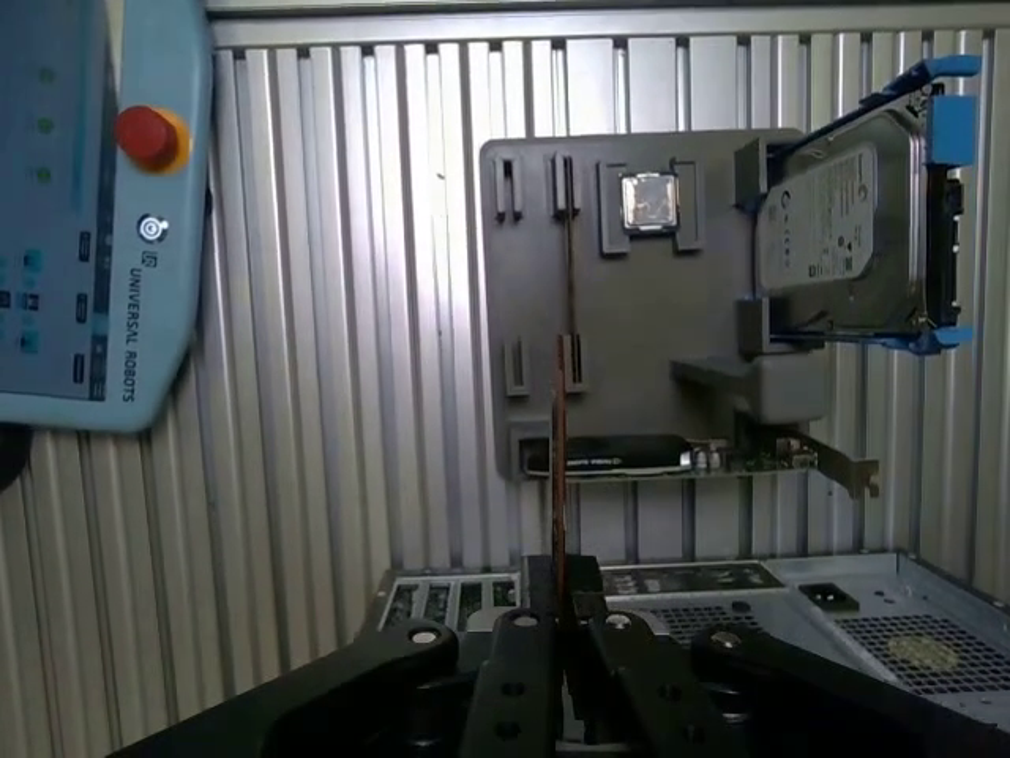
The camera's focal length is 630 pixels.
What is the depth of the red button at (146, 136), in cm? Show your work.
Actual size ≈ 2.8 cm
Opposite edges: (128, 155), (165, 118)
Apparent size = √((165 − 128)² + (155 − 118)²) = 52 px
Depth = focal length × actual size / apparent size = 630 × 2.8 / 52 = 33.9 cm
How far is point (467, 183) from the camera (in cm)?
39.5
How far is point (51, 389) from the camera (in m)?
0.370
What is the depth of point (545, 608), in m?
0.120
